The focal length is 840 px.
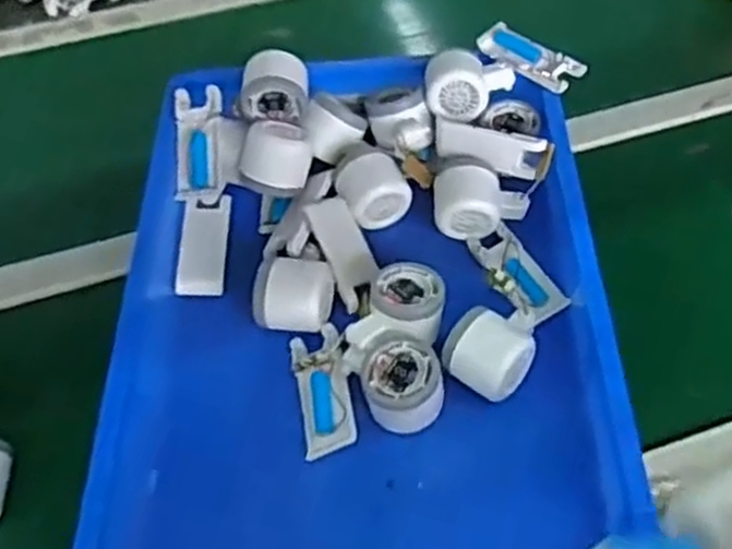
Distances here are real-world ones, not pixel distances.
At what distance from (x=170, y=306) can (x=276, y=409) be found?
0.130 m

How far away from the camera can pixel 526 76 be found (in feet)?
2.434

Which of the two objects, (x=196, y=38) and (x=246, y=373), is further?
(x=196, y=38)

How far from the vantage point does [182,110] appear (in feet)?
2.543

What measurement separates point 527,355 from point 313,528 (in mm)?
197

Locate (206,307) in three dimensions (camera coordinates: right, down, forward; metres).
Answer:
(-0.132, 0.026, 0.735)

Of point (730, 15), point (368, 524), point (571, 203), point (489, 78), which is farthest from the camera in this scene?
point (730, 15)

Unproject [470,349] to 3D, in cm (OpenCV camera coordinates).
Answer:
(7.9, 5.6, 63.1)

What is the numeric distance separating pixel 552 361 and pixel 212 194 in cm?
34.6

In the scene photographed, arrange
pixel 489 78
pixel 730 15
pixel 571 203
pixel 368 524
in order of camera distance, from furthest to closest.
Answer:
1. pixel 730 15
2. pixel 489 78
3. pixel 571 203
4. pixel 368 524

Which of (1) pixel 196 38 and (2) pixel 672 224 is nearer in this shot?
(2) pixel 672 224

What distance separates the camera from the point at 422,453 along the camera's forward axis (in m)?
0.632

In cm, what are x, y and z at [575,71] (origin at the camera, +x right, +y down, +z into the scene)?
(19.4, -18.8, 75.1)

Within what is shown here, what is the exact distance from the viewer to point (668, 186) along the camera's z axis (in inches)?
30.54

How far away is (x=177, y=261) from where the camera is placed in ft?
2.451

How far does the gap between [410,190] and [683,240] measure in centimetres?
26.0

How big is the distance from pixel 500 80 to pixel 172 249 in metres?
0.329

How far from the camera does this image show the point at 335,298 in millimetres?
713

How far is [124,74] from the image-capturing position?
934 millimetres

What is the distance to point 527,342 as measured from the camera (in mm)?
629

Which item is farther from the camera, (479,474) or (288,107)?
(288,107)

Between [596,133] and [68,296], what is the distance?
1.684 feet

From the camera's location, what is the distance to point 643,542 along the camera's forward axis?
439mm
